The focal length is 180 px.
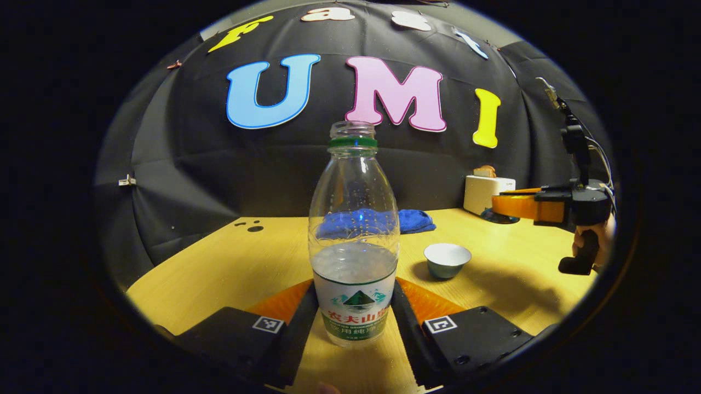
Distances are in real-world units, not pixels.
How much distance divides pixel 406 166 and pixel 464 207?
350mm

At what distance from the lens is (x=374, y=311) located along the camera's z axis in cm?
9.9

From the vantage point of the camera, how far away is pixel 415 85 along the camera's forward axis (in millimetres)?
434

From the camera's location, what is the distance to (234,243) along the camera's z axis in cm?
38.0

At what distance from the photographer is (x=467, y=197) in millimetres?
596

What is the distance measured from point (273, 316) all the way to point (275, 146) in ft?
1.66

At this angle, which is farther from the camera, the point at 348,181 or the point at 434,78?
the point at 434,78

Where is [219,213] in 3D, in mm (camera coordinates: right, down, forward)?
(-501, 60, 534)

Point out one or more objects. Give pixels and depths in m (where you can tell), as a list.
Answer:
- desk (229, 262): 0.289 m
- water bottle (354, 240)
- teacup (448, 259): 0.252 m

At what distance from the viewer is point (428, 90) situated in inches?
17.43

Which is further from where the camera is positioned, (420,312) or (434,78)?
(434,78)

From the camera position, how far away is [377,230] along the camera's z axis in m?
0.10

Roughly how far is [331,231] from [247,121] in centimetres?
52.7

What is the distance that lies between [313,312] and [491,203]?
0.63m

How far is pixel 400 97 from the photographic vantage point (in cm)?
44.7

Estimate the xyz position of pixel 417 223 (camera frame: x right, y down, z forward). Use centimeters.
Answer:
(18.2, 7.3, 44.4)

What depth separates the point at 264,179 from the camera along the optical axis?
514 mm
